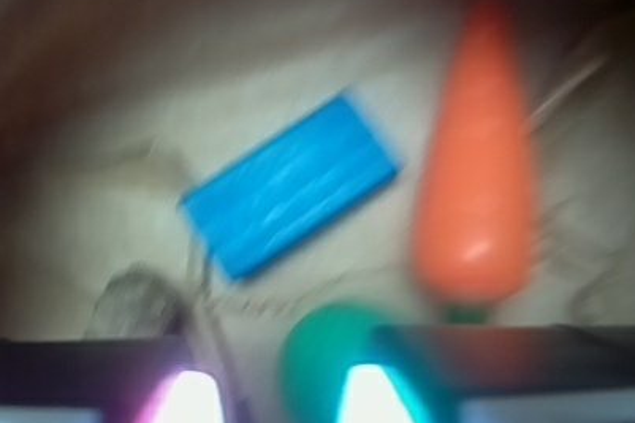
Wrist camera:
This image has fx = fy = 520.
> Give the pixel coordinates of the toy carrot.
(479, 157)
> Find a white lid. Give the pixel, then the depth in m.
I don't see any white lid in this image.
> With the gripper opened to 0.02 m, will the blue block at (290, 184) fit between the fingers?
Nope
